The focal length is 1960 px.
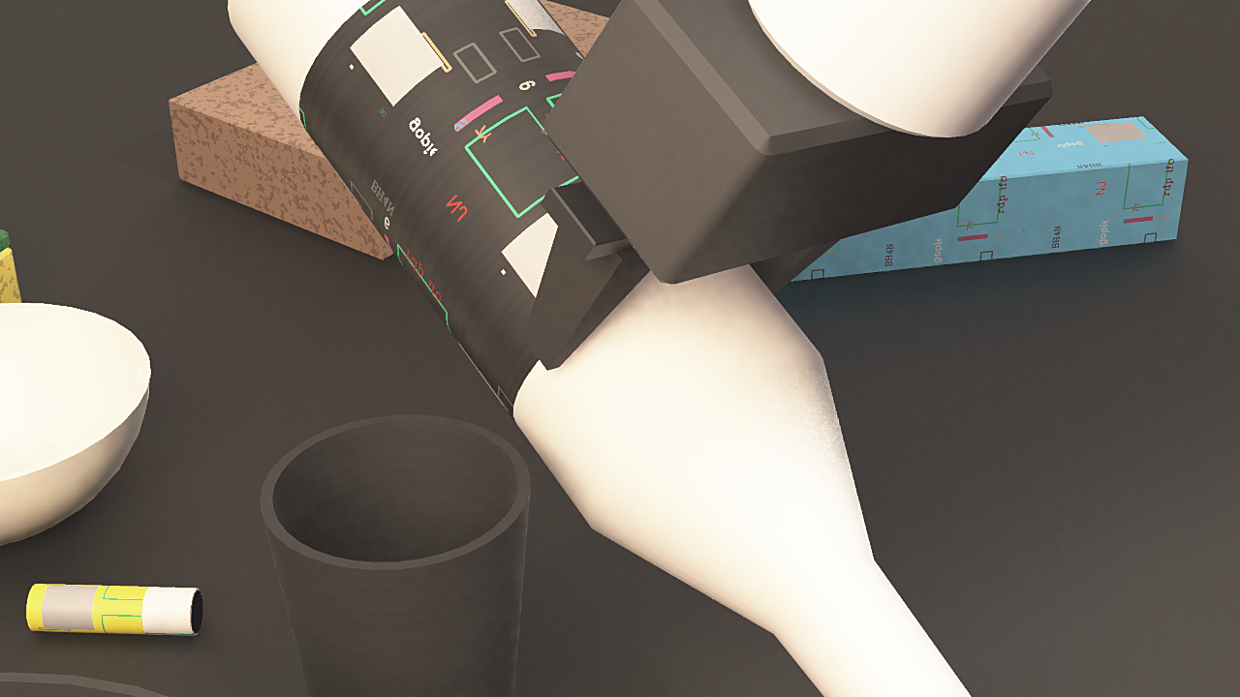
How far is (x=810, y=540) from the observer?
0.49m

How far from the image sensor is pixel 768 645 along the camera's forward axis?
585 mm

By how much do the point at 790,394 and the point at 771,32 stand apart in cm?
10.2

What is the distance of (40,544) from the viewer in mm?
632

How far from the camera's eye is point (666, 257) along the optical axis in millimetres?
435

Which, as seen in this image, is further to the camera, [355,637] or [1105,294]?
[1105,294]

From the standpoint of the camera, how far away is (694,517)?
1.603 ft

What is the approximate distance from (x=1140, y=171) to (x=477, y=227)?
0.37m

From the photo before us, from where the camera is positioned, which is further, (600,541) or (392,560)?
(600,541)

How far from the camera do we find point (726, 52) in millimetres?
425

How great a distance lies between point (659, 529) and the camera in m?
0.49

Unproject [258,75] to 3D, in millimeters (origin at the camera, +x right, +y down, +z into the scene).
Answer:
(-159, -119, 860)

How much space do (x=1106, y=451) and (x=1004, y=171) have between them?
5.80 inches

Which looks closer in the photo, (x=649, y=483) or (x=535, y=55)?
(x=649, y=483)

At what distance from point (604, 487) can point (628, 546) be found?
0.02 m

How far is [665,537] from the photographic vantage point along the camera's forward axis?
1.625 ft

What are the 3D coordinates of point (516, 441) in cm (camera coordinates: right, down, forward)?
(-3.6, 3.2, 68.0)
